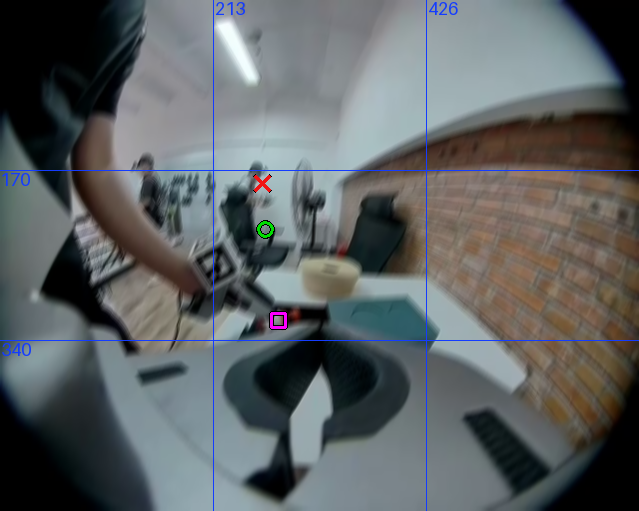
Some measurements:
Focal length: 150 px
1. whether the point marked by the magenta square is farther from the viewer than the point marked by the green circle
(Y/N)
N
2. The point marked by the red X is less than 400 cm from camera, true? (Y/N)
Y
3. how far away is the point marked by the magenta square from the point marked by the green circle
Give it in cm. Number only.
309
